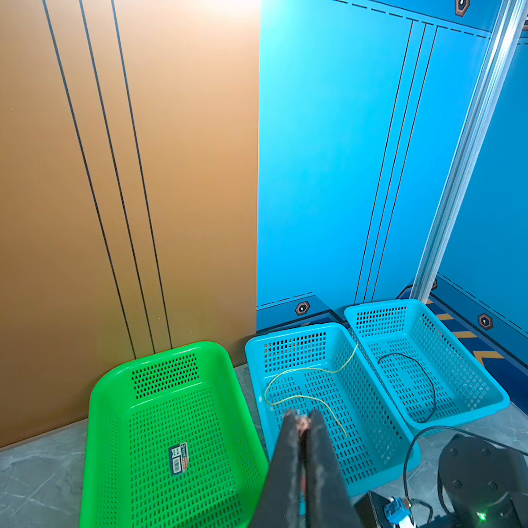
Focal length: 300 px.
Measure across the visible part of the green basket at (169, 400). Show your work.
Physical span ≈ 28.5 cm
Opposite edges: (87, 435), (256, 435)
Span in the image = 256 - 87 = 169 px
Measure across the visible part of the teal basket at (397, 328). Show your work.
Physical span ≈ 35.7 cm
Opposite edges: (389, 301), (465, 422)
Span in the image = √((465 - 389)² + (422 - 301)²) = 143 px
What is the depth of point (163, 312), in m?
0.63
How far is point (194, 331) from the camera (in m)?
0.69
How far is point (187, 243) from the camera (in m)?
0.58
